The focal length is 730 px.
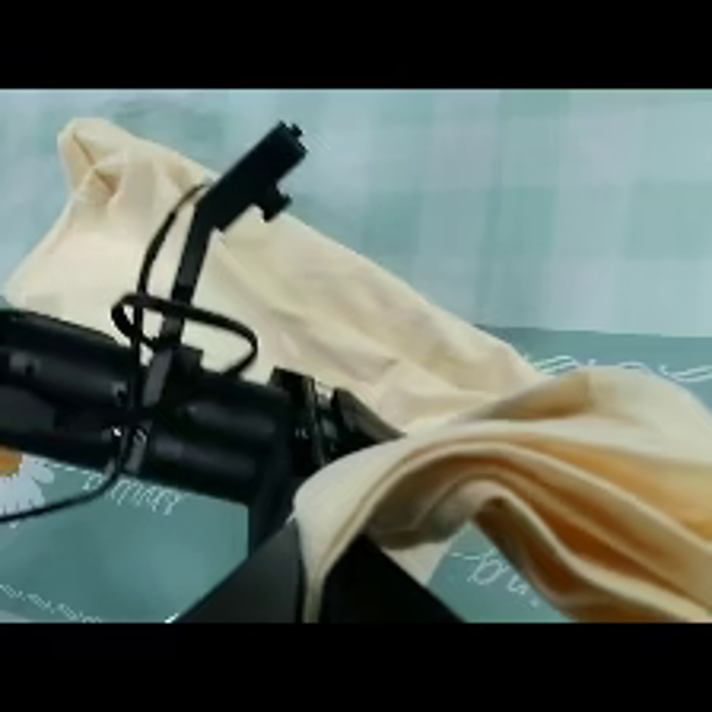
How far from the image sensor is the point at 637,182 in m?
0.386

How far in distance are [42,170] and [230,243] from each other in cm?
22.7

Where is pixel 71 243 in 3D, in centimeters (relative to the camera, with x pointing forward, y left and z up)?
(57.0, 18.6, 11.9)

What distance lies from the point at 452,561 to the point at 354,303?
6.59 inches

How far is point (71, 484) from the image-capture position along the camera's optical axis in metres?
0.587

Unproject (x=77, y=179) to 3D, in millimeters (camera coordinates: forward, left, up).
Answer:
(561, 178, 166)

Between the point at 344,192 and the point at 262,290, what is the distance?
0.271 ft

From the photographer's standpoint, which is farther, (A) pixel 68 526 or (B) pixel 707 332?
(A) pixel 68 526

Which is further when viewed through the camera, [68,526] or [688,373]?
[68,526]

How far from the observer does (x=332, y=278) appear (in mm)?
461

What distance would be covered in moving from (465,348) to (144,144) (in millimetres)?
290

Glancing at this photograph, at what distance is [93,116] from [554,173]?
1.211ft

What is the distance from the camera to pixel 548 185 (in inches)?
16.06

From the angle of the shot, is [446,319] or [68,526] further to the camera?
[68,526]

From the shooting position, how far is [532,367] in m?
0.408

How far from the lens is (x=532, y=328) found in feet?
1.354

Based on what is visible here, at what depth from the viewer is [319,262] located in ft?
1.525

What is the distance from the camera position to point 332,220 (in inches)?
18.65

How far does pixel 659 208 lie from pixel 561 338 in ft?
0.270

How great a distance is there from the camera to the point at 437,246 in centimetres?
44.0

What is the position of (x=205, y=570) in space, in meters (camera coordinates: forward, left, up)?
(0.523, 0.075, -0.126)
